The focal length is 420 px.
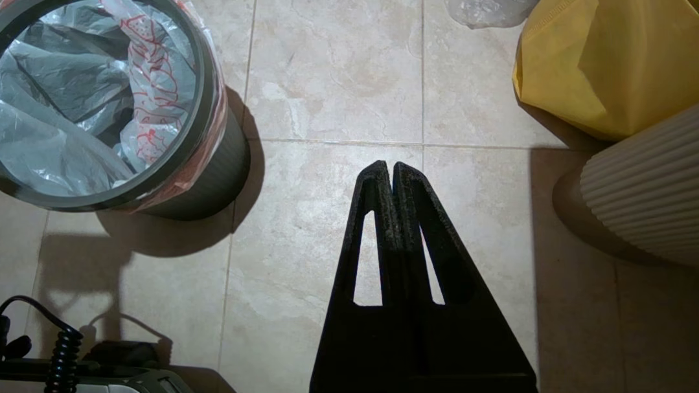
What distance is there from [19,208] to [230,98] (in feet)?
1.284

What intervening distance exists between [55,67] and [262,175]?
1.006 feet

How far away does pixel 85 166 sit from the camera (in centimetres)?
44.3

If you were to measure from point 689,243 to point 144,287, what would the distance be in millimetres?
733

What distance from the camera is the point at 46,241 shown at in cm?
68.4

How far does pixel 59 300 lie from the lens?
0.664m

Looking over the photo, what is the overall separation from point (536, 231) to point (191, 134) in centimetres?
52.4

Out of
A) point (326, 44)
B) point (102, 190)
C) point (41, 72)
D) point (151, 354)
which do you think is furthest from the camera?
point (326, 44)

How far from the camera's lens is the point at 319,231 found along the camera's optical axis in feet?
2.197

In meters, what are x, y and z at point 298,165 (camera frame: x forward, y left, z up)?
(0.694, 0.084, 0.052)

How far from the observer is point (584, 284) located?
0.636m

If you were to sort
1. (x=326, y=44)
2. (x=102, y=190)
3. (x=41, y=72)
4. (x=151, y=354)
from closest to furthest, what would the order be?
(x=102, y=190) → (x=41, y=72) → (x=151, y=354) → (x=326, y=44)

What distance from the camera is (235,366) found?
2.076 ft

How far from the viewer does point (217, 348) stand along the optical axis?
0.639 m

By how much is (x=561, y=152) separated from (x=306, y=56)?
0.464 metres

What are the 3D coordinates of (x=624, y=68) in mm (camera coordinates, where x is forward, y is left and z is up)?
(516, -348, 162)

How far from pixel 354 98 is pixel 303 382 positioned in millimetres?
461

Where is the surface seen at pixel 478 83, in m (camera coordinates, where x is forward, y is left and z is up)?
(0.710, -0.221, 0.195)

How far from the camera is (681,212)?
1.390 ft

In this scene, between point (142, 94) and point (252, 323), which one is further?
point (252, 323)

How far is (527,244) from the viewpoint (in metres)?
0.652

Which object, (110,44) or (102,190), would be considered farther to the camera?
(110,44)

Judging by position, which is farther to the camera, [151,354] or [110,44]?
[151,354]
